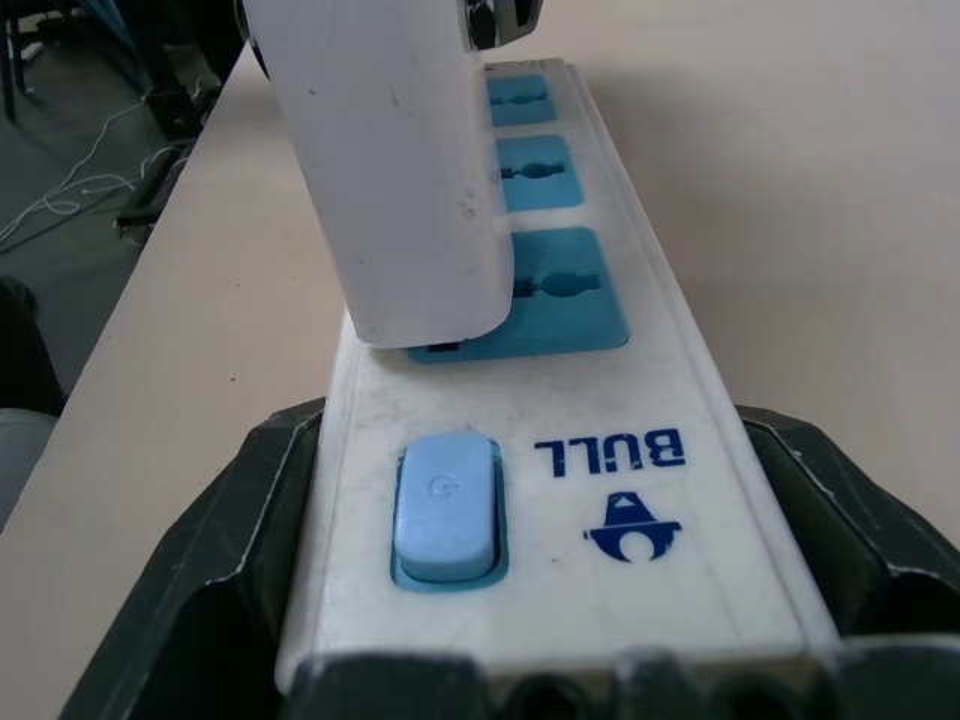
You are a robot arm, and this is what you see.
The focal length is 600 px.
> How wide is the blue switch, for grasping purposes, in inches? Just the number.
0.5
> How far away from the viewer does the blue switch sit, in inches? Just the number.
2.6
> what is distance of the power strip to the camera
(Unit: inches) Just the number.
3.1
